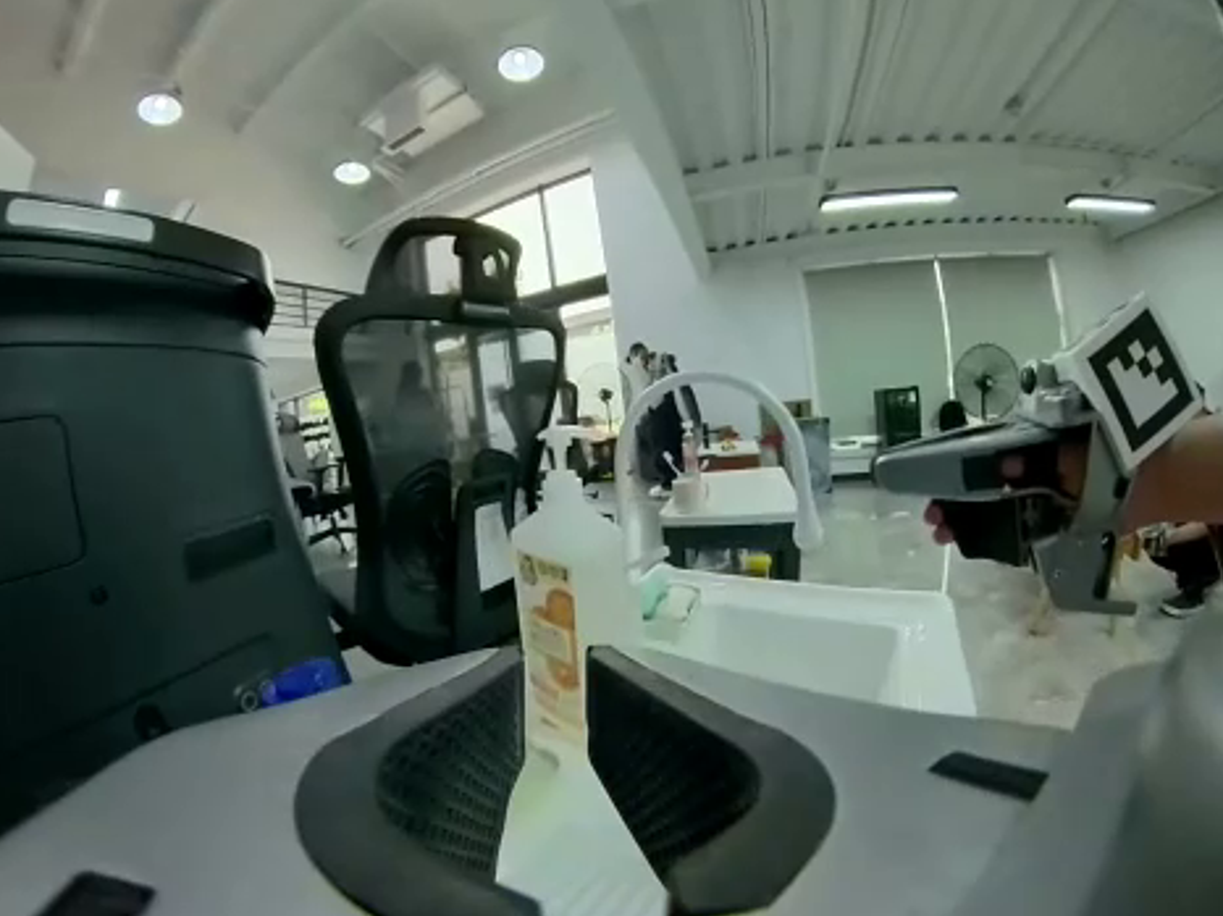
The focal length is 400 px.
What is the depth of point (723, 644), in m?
0.574
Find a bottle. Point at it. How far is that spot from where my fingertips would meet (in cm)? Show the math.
Where the fingertips would meet: at (583, 641), depth ≈ 11.0 cm
Bottle: at (576, 599), depth ≈ 32.3 cm
Forward = object depth − fingertip depth = 32.3 − 11.0 = 21.3 cm
Right of the fingertips ≈ 0.8 cm
Down from the fingertips ≈ 6.5 cm
Distance = √(forward² + right² + down²) = √(21.3² + 0.8² + 6.5²) = 22.3 cm
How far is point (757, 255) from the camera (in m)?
4.200
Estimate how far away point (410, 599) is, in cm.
71.1
